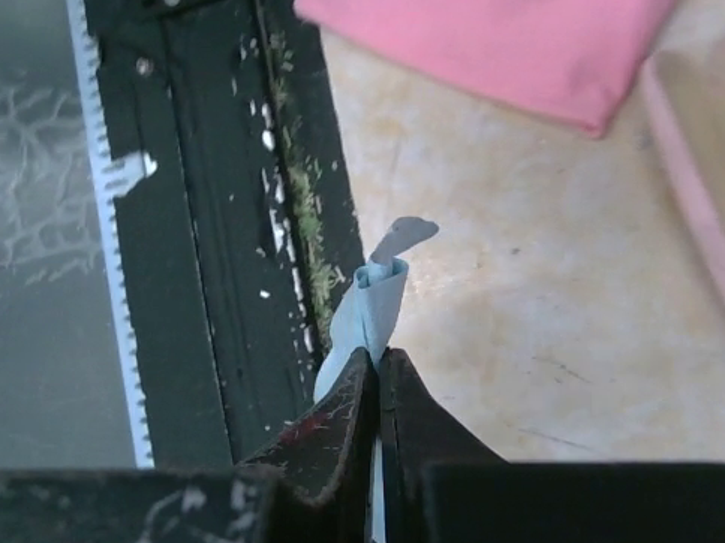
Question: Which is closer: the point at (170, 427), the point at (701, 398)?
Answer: the point at (701, 398)

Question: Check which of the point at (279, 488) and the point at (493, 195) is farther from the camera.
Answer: the point at (493, 195)

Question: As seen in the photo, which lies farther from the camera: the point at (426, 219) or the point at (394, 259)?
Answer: the point at (426, 219)

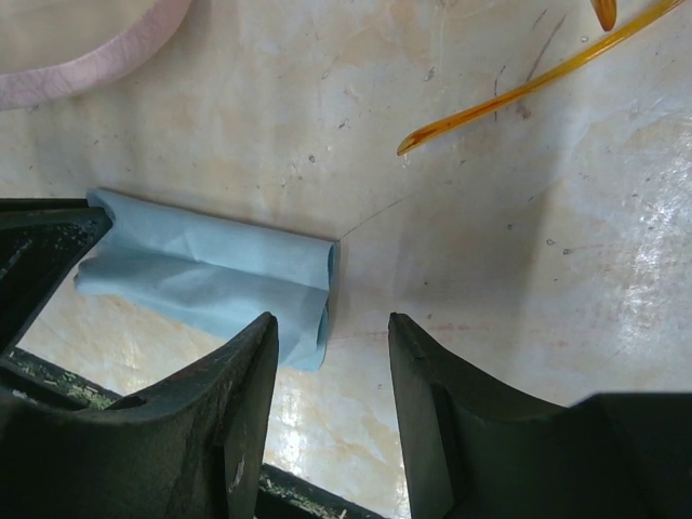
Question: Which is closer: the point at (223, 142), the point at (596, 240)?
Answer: the point at (596, 240)

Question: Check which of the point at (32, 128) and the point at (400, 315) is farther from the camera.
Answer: the point at (32, 128)

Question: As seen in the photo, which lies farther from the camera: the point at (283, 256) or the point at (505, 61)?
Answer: the point at (283, 256)

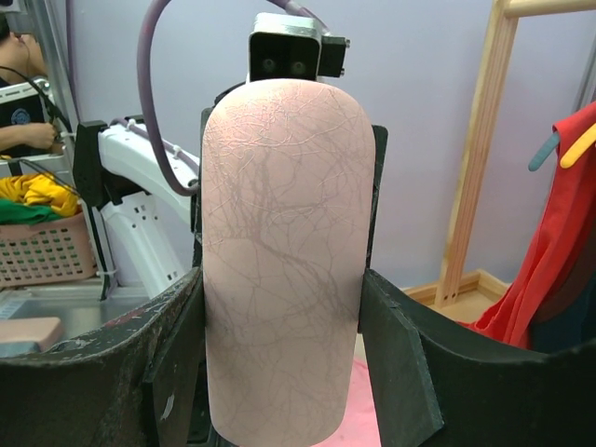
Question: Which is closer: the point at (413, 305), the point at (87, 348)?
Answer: the point at (87, 348)

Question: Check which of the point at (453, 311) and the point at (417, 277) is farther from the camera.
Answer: the point at (417, 277)

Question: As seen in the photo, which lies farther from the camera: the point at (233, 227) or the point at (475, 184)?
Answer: the point at (475, 184)

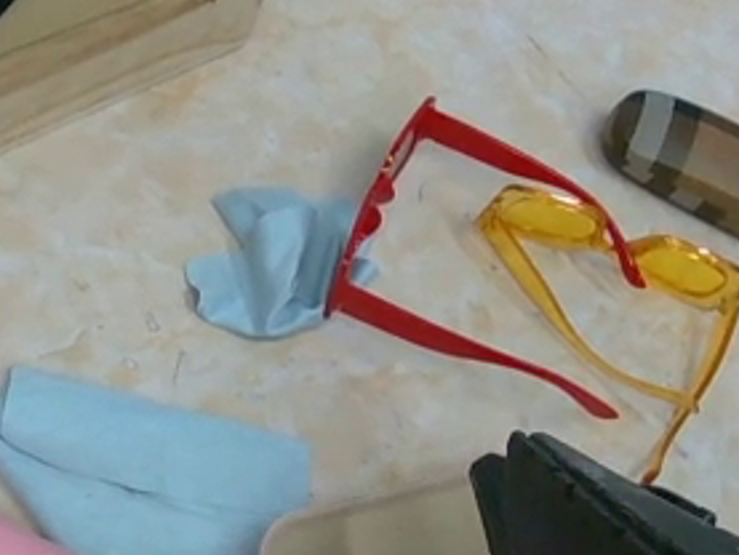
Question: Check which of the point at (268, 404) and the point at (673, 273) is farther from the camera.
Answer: the point at (673, 273)

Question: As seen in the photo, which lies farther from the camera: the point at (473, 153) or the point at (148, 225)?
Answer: the point at (473, 153)

